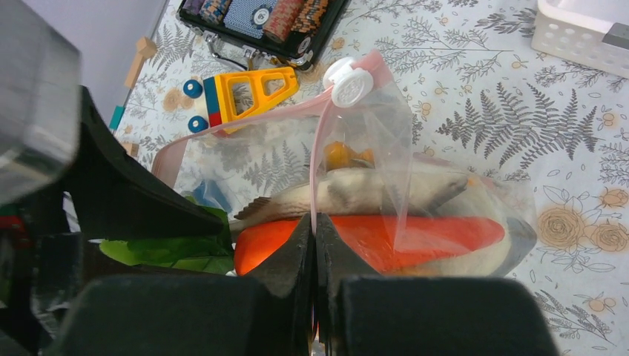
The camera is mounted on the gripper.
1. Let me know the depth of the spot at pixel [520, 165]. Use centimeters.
35.2 cm.
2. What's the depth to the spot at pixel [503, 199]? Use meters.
0.353 m.
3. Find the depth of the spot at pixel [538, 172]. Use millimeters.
344 mm.
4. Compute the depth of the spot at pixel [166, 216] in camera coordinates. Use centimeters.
17.4 cm.
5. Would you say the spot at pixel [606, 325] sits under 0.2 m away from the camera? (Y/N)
N.
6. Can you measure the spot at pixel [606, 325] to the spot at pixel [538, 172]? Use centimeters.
15.7 cm.
